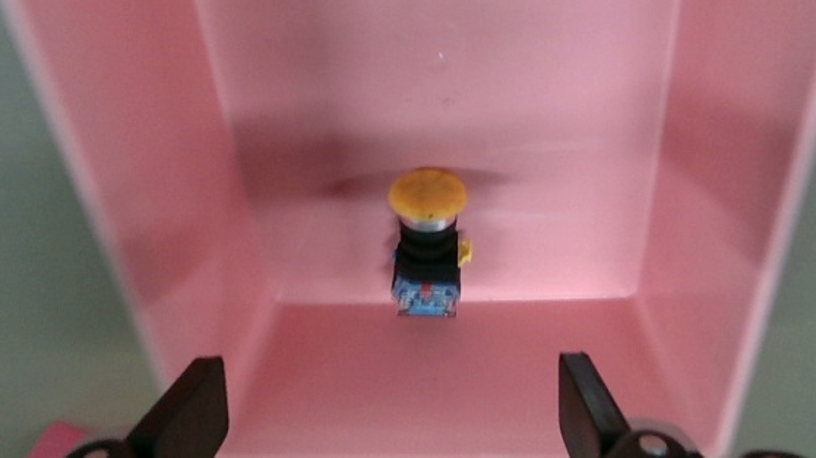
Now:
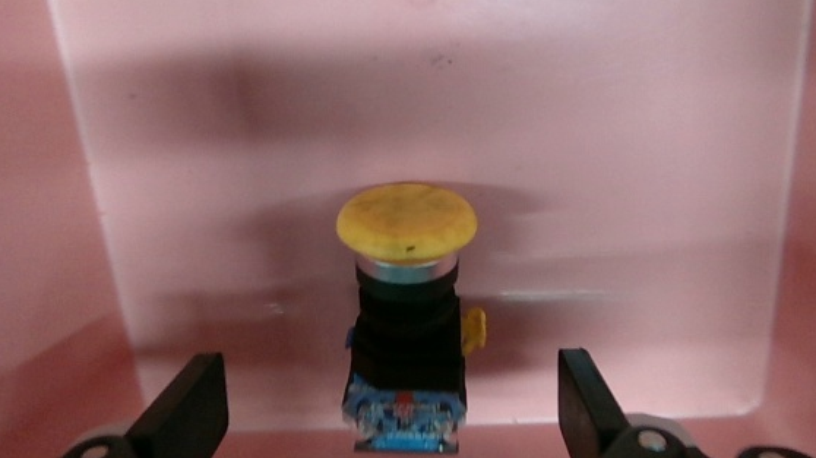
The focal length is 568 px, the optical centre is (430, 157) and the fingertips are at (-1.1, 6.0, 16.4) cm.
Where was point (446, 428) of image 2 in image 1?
[449, 303]
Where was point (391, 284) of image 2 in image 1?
[419, 232]
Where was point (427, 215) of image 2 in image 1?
[439, 194]
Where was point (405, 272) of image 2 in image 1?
[427, 226]
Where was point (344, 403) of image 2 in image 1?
[392, 290]
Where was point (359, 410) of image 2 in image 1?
[400, 294]
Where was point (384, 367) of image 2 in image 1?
[415, 272]
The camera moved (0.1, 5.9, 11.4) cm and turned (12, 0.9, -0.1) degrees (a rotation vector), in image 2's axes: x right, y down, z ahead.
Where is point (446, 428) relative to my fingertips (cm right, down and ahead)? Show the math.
Match in image 1: (449, 303)
Lens distortion: small, but the parallax is too slight for a reliable depth
Estimated depth ≈ 15.9 cm
Right of the camera = (x - centre x) · depth / focal length = (446 - 430) · 15.9 / 568 = 0.4 cm
Down from the camera = (y - centre y) · depth / focal length = (428 - 157) · 15.9 / 568 = 7.6 cm
Offset = (right, down, depth) - fingertips = (0.4, 7.6, 15.9) - (-1.1, 6.0, 16.4) = (1.5, 1.6, -0.5) cm
Between the fingers? maybe
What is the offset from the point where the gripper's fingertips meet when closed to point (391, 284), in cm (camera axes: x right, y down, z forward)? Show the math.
Match in image 1: (419, 232)
Lens distortion: small
Corrected for the turn = (419, 232) rotated by (-12, -0.9, 0.1) degrees = (409, 358)
Disparity in y = 358 - 284 = 74 px
Pixels from centre = 358 - 157 = 201 px
Depth = (focal length · move down - pixels from centre · move ahead) / disparity = (568 · 5.9 - 201 · 11.4) / 74 = (3351.2 - 2291.4) / 74 = 1059.8 / 74 = 14.3 cm
Right of the camera = (x - centre x) · depth / focal length = (391 - 430) · 14.3 / 568 = -1.0 cm
Down from the camera = (y - centre y) · depth / focal length = (284 - 157) · 14.3 / 568 = 3.2 cm
Offset = (right, down, depth) - fingertips = (-1.0, 3.2, 14.3) - (-1.1, 6.0, 16.4) = (0.1, -2.8, -2.1) cm
Between the fingers? no
